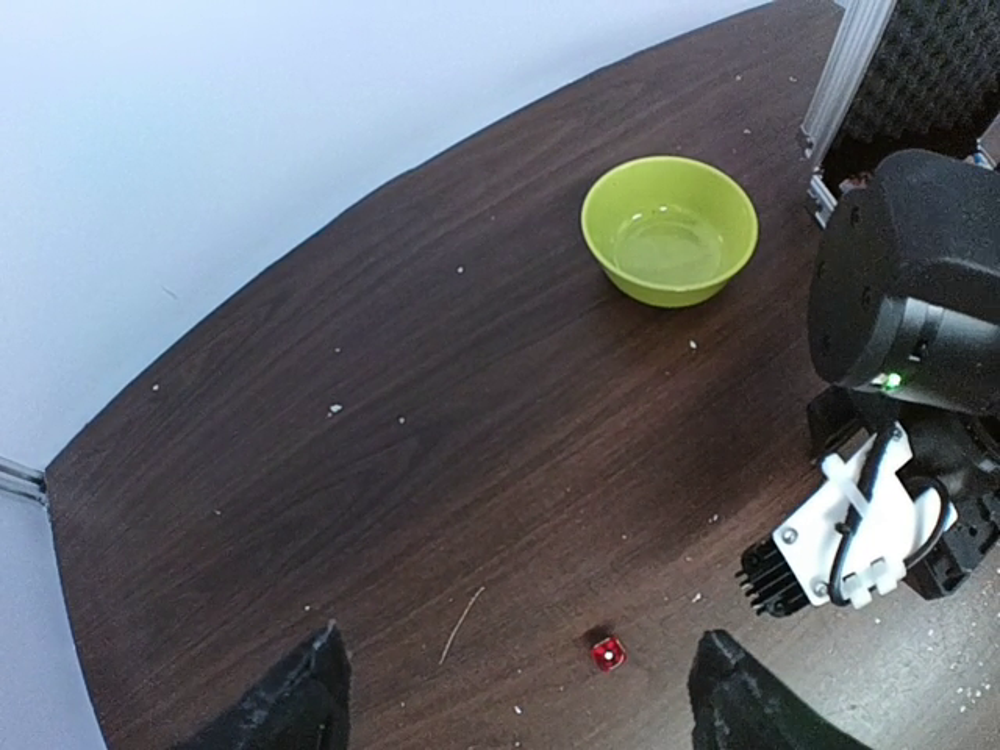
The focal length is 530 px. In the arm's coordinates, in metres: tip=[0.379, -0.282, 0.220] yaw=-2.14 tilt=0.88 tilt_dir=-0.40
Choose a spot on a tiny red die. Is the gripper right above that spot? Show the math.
Tiny red die: at (607, 650)
Where the gripper would land: (587, 636)
Offset right in the image: about 0.011 m
Offset up in the image: about -0.010 m
Image right, in the arm's axes = (cos(yaw), sin(yaw)) = (cos(-2.14), sin(-2.14)) = (-0.539, -0.842)
Image up, in the arm's axes = (-sin(yaw), cos(yaw)) = (0.842, -0.539)
Move = offset right * image right + offset up * image up = 0.011 * (-0.539, -0.842) + (-0.010) * (0.842, -0.539) = (-0.014, -0.004) m
Goal = tip + move = (0.379, -0.282) + (-0.014, -0.004) = (0.365, -0.286) m
Length of the move = sqrt((-0.014)^2 + (-0.004)^2) = 0.015 m
Lined up (within 0.02 m)? 0.015 < 0.02, so yes
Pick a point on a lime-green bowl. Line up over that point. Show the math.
Lime-green bowl: at (671, 228)
Where the gripper would land: (587, 636)
Offset right in the image: about 0.074 m
Offset up in the image: about 0.265 m
Image right, in the arm's axes = (cos(yaw), sin(yaw)) = (cos(-2.14), sin(-2.14)) = (-0.539, -0.842)
Image up, in the arm's axes = (-sin(yaw), cos(yaw)) = (0.842, -0.539)
Move = offset right * image right + offset up * image up = 0.074 * (-0.539, -0.842) + 0.265 * (0.842, -0.539) = (0.183, -0.205) m
Goal = tip + move = (0.379, -0.282) + (0.183, -0.205) = (0.562, -0.487) m
Length of the move = sqrt(0.183^2 + (-0.205)^2) = 0.275 m
Lined up before the move (within 0.02 m)? 0.275 >= 0.02, so no
